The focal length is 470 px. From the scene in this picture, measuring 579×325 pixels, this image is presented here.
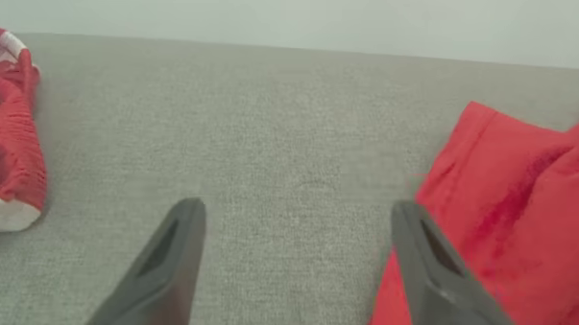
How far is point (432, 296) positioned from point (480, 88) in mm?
350

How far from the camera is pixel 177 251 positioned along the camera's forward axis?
3.48 inches

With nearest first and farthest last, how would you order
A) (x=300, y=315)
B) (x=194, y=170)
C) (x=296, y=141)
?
(x=300, y=315), (x=194, y=170), (x=296, y=141)

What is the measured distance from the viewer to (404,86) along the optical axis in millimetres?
381

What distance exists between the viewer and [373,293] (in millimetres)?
203

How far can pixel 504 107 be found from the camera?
0.365 metres

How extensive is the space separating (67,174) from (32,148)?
0.029 m

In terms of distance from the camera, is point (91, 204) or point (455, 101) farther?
point (455, 101)

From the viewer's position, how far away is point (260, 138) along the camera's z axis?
293mm

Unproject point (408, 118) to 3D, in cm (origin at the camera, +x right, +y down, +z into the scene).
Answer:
(8.4, -3.1, 33.2)

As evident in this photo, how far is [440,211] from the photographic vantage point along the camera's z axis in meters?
0.224

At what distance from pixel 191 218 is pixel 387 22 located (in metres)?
0.601

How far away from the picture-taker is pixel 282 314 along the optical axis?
0.192 m

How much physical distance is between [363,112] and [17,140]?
217 millimetres

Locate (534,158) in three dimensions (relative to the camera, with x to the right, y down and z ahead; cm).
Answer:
(13.0, -0.2, 24.8)

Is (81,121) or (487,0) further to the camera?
(487,0)

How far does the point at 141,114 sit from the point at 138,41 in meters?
0.155

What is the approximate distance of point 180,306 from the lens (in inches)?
3.34

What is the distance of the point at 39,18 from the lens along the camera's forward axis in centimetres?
60.3

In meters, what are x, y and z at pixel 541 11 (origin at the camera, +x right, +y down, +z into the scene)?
(0.343, -0.207, 0.649)

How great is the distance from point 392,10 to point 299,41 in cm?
13.0

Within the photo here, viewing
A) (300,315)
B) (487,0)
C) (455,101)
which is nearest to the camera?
(300,315)
